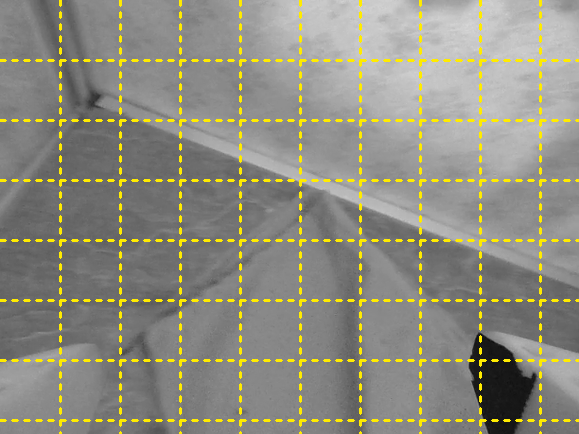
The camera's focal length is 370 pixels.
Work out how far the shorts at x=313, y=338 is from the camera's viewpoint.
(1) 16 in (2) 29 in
(1) 16 in
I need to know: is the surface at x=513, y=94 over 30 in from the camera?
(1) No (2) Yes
(1) No
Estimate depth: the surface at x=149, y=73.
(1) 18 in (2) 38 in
(1) 18 in
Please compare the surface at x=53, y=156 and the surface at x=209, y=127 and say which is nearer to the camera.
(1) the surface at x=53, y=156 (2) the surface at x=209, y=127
(1) the surface at x=53, y=156
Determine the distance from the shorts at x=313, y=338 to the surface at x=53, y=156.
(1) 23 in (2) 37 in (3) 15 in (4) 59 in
(3) 15 in
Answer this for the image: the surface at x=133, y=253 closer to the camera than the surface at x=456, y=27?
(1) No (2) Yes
(1) No
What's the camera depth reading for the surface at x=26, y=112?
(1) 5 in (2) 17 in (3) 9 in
(2) 17 in
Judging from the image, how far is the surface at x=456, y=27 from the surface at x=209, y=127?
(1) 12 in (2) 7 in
(1) 12 in
